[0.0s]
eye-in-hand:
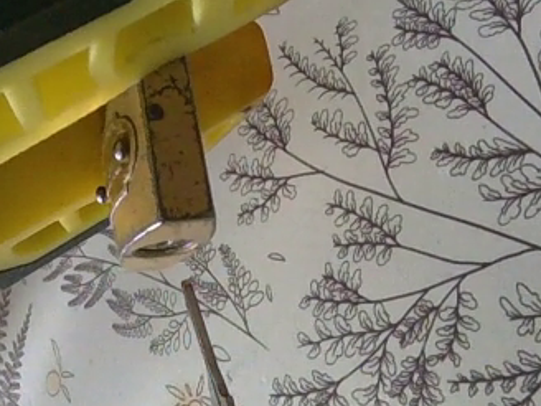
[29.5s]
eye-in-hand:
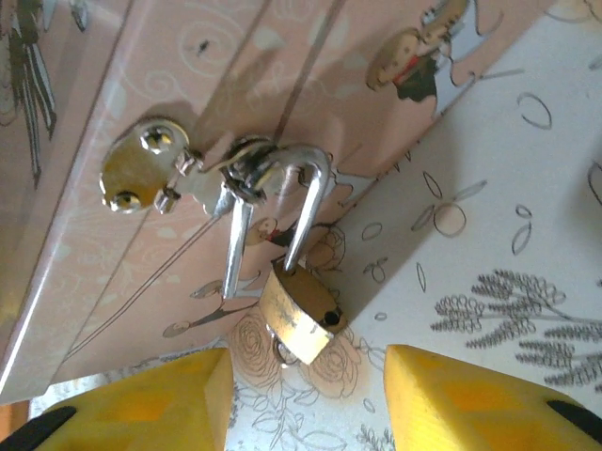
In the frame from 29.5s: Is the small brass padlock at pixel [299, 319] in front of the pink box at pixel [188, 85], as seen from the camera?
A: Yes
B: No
B
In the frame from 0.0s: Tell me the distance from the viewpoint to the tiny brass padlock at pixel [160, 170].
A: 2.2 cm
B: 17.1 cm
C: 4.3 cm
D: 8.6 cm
D
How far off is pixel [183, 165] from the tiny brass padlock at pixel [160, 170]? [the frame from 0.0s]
0.3 cm
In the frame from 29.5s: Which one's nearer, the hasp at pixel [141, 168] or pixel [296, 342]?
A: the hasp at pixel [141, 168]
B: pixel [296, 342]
A
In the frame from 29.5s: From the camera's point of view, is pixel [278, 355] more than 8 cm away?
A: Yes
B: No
A
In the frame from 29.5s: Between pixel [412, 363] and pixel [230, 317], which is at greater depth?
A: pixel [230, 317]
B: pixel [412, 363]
A
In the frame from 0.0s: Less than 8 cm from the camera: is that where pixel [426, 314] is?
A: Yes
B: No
B
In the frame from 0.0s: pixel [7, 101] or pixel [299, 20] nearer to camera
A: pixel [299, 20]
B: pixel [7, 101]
B
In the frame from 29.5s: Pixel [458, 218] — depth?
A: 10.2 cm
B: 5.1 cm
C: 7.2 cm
A
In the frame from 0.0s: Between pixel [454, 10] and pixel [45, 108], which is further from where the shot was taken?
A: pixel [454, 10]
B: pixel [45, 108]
A
